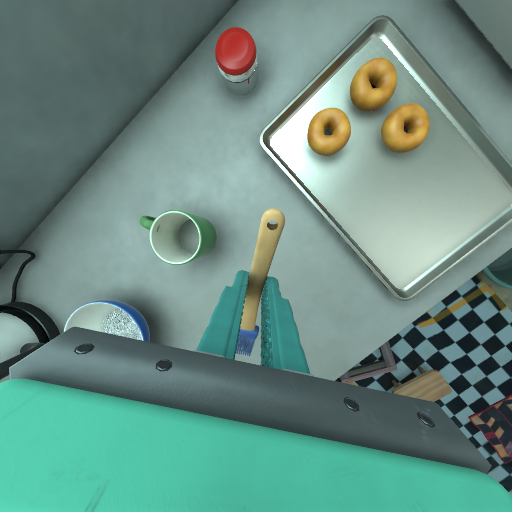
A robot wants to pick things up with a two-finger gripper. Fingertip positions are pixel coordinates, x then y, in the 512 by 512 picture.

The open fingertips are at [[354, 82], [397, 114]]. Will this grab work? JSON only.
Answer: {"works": false, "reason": "finger_hits_object"}

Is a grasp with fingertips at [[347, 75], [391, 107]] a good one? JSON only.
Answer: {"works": true}

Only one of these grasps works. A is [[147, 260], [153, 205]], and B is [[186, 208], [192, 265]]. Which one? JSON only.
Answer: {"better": "B", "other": "slips"}

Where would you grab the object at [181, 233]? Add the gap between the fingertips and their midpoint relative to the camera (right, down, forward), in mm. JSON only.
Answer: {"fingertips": [[195, 212], [199, 260]], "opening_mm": 90, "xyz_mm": [-110, -36, 404]}

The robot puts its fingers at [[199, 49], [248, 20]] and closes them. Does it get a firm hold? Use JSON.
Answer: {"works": false, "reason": "misses"}

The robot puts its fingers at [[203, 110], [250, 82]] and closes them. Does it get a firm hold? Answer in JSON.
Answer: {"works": false, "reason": "finger_hits_object"}

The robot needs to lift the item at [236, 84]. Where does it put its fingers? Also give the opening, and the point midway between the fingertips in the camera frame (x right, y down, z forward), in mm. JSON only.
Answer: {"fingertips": [[213, 71], [263, 56]], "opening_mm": 83, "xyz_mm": [-28, -302, 338]}

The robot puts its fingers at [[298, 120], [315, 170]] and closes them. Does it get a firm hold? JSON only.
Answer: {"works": false, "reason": "slips"}

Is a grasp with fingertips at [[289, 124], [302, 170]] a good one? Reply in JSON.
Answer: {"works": false, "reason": "misses"}

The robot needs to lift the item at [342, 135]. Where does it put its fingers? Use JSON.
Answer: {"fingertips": [[303, 123], [349, 149]]}

